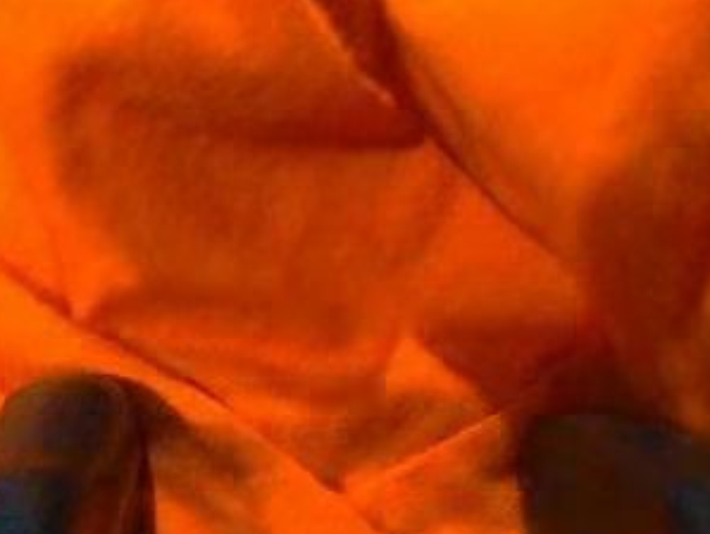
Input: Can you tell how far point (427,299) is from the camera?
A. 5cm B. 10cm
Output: B
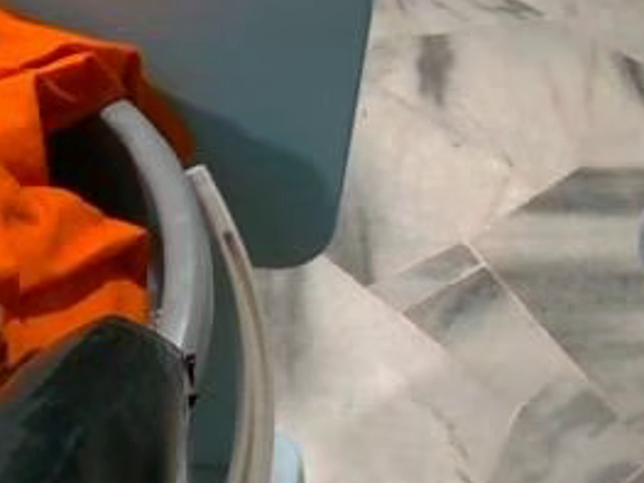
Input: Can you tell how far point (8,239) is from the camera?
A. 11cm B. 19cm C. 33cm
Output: C
